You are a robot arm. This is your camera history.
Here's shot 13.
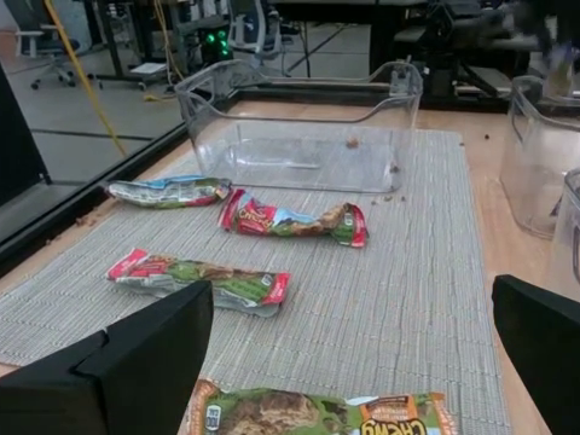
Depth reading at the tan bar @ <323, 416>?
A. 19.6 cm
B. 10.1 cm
A
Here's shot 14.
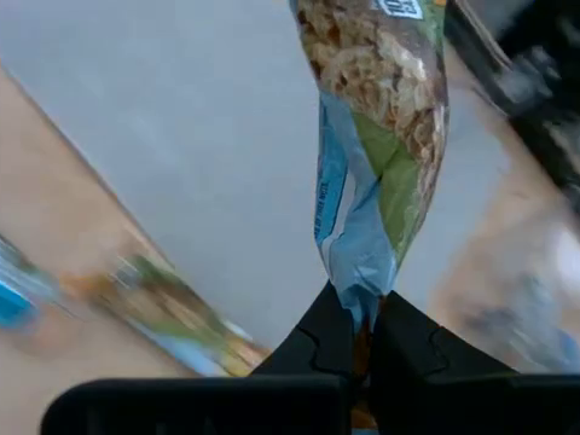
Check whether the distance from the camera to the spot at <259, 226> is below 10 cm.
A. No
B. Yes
A
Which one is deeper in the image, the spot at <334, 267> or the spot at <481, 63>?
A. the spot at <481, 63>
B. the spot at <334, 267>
A
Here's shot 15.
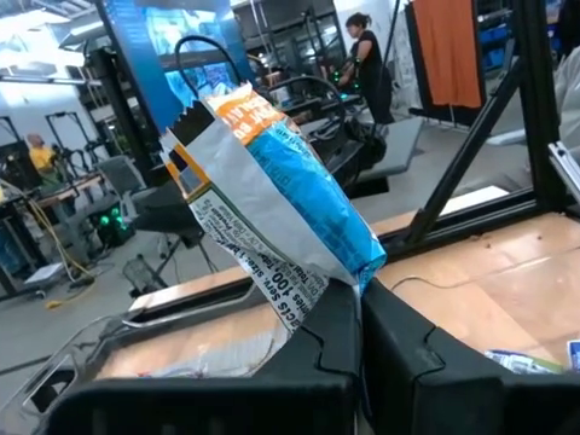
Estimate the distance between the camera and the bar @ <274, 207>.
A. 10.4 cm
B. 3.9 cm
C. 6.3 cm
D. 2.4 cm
A
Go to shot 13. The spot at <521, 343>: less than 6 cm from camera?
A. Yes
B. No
B
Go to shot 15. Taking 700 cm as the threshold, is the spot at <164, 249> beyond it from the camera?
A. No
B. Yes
A
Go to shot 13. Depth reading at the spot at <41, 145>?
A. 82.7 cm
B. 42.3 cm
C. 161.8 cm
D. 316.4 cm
D
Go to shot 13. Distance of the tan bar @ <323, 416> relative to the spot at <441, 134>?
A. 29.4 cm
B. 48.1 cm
B
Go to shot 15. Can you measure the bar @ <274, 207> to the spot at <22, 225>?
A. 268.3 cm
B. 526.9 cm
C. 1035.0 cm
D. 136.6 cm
B
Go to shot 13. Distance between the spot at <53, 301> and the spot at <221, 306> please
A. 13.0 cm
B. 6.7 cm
A
